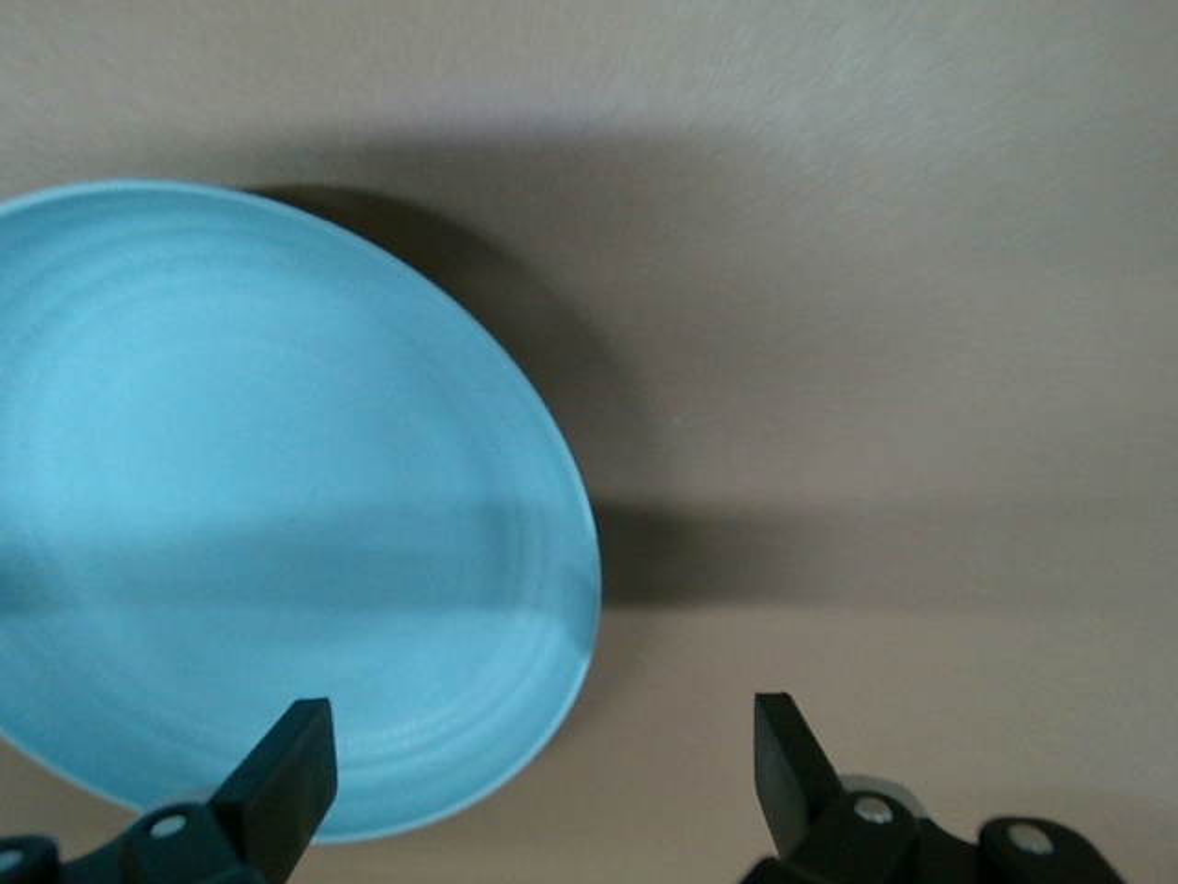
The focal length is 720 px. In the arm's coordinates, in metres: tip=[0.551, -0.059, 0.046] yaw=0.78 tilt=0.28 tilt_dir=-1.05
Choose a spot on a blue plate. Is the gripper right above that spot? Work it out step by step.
Blue plate: pixel (288, 483)
Going straight down, the gripper lands at: (563, 603)
Offset right in the image ≈ -0.079 m
Offset up in the image ≈ 0.031 m
Image right, in the arm's axes = (cos(yaw), sin(yaw)) = (cos(0.78), sin(0.78)) = (0.711, 0.703)
Image up, in the arm's axes = (-sin(yaw), cos(yaw)) = (-0.703, 0.711)
Move = offset right * image right + offset up * image up = -0.079 * (0.711, 0.703) + 0.031 * (-0.703, 0.711) = (-0.078, -0.033) m
Goal = tip + move = (0.551, -0.059) + (-0.078, -0.033) = (0.473, -0.092) m
Length of the move = sqrt((-0.078)^2 + (-0.033)^2) = 0.085 m
Lined up (within 0.02 m)? 0.085 >= 0.02, so no
